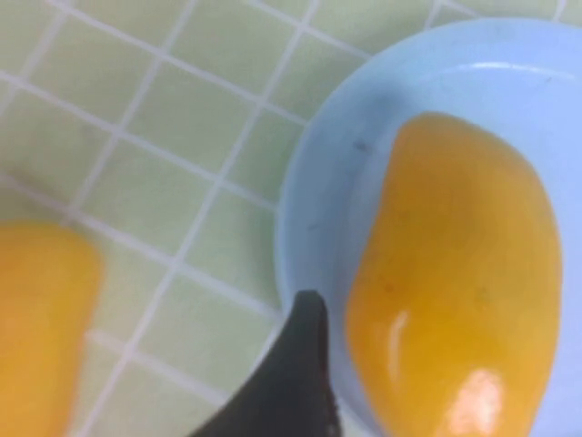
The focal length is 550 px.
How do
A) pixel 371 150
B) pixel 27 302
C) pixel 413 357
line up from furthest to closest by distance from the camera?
pixel 371 150 > pixel 27 302 > pixel 413 357

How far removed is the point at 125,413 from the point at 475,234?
14.3cm

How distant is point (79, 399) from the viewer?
0.210m

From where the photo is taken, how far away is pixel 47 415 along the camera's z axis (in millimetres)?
173

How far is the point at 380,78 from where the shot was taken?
8.41 inches

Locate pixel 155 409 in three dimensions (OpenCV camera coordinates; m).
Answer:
(-0.049, 0.070, 0.210)

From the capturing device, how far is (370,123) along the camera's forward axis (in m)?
0.222

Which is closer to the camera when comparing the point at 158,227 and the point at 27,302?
the point at 27,302

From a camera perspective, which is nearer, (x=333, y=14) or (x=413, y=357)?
(x=413, y=357)

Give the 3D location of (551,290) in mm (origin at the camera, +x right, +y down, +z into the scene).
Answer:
(83, 20, 171)

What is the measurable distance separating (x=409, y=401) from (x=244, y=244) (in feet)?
0.302

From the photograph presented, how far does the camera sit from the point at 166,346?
0.214 m

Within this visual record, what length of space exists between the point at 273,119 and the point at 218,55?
38 mm

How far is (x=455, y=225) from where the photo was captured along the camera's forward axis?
0.168m

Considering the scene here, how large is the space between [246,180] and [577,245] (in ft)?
0.441

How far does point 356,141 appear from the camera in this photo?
0.726ft

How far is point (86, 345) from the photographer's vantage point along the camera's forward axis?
214mm

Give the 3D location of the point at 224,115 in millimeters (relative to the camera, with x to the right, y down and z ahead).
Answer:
(-25, -47, 233)

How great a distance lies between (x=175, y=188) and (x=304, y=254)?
0.061 m

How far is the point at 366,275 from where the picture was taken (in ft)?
0.565

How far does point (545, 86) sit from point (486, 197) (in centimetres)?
8.4

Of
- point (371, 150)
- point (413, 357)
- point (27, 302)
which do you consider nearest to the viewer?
point (413, 357)
